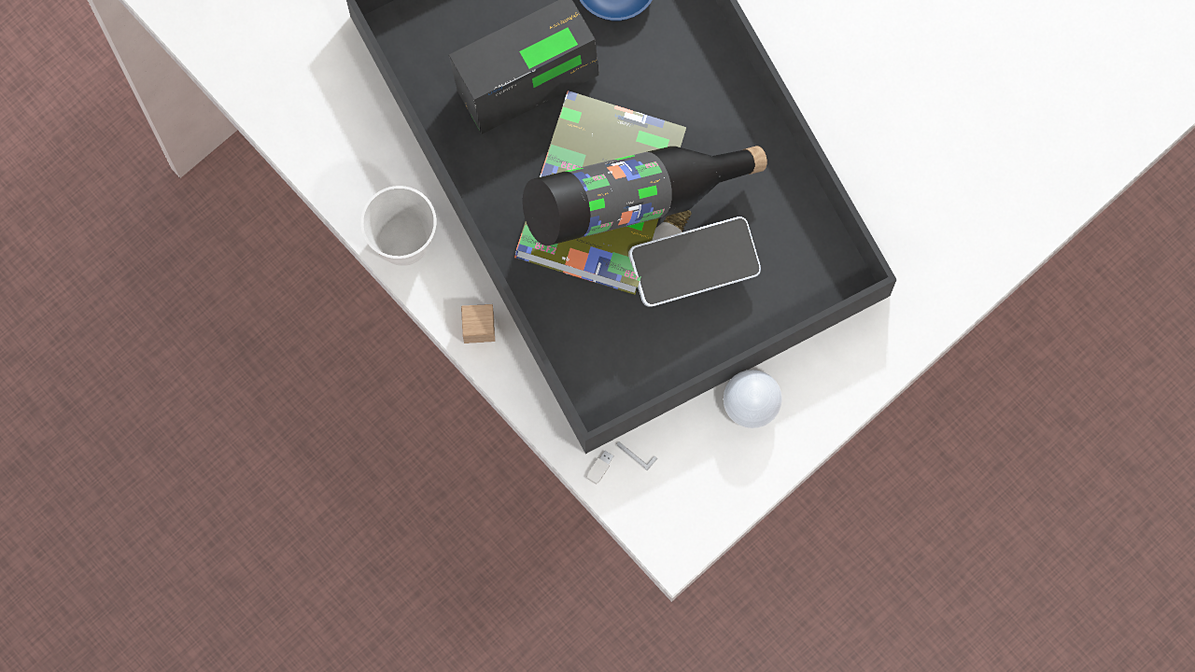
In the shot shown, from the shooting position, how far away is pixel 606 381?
10.716 ft

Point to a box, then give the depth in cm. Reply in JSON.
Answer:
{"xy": [525, 64], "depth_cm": 324.7}

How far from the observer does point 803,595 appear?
4135 millimetres

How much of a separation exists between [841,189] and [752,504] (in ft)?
1.230

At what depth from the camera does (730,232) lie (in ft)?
10.672

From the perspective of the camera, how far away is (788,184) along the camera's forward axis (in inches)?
130.79

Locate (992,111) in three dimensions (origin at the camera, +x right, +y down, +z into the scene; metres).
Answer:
(0.466, -0.265, 3.346)

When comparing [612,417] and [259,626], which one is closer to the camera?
[612,417]

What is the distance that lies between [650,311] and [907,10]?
0.481 meters

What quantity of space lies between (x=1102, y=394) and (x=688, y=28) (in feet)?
3.762

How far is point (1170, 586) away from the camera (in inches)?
162.89

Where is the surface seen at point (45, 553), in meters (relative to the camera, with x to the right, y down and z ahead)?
(-0.808, 0.319, 4.149)

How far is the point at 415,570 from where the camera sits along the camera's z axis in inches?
163.12

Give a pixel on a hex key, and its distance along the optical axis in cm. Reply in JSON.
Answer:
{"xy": [636, 457], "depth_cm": 324.3}

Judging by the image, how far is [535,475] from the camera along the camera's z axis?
4.177 meters

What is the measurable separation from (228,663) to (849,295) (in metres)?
1.277

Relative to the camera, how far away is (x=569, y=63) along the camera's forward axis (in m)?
3.275

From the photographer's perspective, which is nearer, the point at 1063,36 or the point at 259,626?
the point at 1063,36

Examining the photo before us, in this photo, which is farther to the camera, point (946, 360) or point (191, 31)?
point (946, 360)
